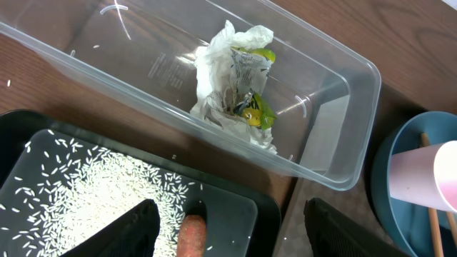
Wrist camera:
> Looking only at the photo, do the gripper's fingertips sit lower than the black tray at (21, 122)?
yes
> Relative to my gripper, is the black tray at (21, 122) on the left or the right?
left
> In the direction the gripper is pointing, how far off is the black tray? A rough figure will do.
12 cm
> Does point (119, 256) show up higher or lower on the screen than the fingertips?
lower
